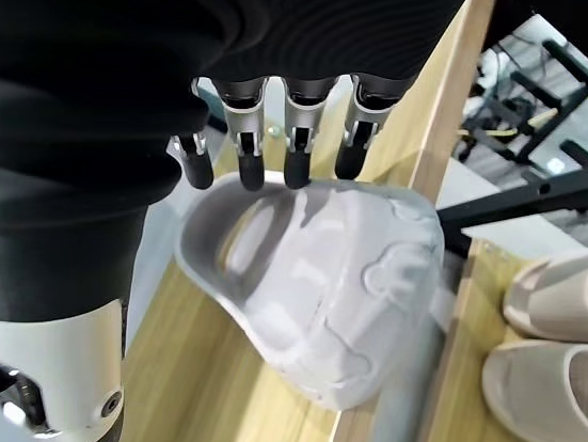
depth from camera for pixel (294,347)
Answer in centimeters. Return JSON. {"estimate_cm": 13.0}
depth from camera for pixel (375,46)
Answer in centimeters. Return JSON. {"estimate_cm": 7.7}
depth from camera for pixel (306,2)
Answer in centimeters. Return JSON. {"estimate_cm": 6.4}
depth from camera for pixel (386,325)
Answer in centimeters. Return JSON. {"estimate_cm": 12.1}
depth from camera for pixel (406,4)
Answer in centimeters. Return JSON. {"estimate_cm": 6.7}
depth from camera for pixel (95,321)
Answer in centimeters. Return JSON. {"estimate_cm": 6.9}
